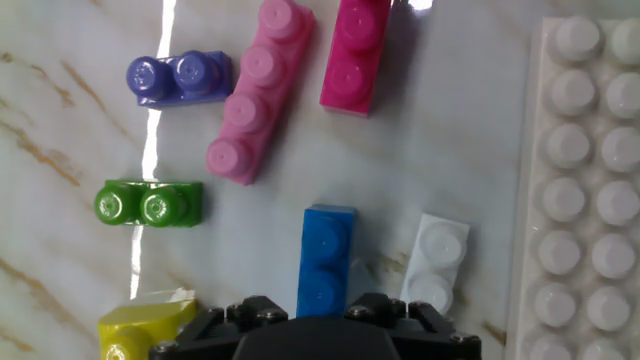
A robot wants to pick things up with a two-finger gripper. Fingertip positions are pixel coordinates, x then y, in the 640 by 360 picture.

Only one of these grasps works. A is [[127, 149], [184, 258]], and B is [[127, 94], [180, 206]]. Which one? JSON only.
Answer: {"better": "A", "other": "finger_hits_object"}

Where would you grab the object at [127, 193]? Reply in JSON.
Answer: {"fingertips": [[156, 238], [157, 167]]}

